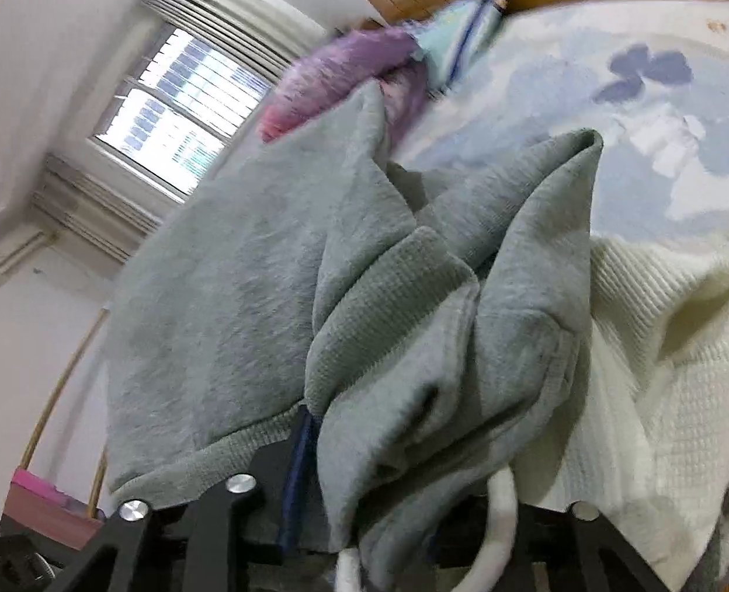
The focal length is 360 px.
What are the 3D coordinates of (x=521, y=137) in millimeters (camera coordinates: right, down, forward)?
(220, -227, 439)

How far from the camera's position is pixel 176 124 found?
9.446 feet

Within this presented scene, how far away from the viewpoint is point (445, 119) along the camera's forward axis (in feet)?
2.204

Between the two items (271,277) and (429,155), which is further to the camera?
(429,155)

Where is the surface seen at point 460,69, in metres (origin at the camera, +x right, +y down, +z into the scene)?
(0.232, -0.550, 0.722)

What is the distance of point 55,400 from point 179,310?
8.167 feet

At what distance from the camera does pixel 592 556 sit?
48 millimetres

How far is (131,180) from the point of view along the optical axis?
9.384 feet

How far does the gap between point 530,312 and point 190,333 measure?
0.142 meters

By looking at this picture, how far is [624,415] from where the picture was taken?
9.5 centimetres

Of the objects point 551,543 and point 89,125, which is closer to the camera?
point 551,543

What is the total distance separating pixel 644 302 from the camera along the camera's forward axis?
0.095 meters

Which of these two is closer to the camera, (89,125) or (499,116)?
(499,116)

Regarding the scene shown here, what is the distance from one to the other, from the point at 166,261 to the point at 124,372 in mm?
67

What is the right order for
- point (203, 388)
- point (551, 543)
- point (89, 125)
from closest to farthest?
point (551, 543), point (203, 388), point (89, 125)

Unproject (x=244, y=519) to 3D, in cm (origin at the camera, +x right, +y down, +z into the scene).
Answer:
(-2.8, 5.1, 6.8)

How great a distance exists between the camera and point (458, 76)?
729mm

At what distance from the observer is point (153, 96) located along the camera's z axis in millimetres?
2652

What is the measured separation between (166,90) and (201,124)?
0.545 m

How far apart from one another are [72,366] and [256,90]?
2.810 meters

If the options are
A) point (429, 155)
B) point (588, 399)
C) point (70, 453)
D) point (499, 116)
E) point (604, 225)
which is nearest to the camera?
point (588, 399)

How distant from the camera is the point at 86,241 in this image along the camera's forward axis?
114.89 inches

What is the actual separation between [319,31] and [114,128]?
86.27 inches
